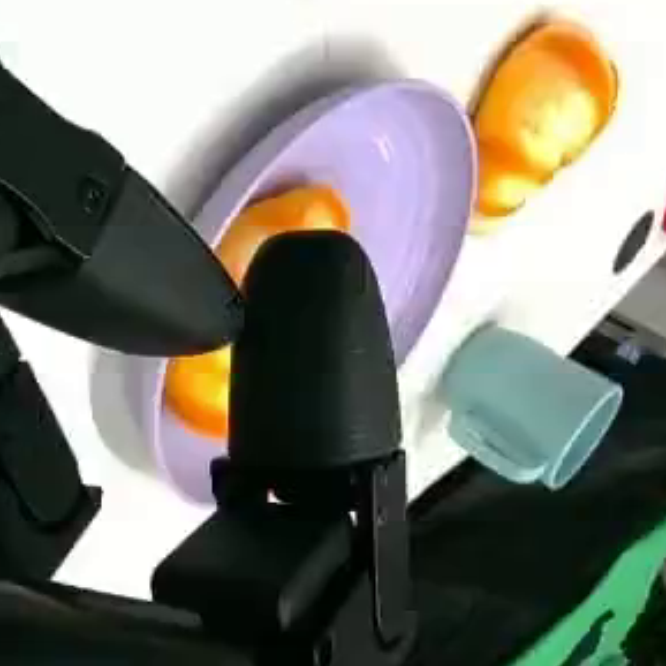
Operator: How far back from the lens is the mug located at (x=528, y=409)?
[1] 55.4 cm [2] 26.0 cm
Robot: [1]
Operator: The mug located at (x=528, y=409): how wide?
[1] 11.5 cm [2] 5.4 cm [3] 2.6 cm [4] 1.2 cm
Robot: [1]
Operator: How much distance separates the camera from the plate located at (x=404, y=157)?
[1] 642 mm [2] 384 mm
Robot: [2]
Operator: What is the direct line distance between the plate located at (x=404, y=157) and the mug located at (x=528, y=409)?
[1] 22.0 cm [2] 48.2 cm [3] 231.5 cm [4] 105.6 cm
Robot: [1]
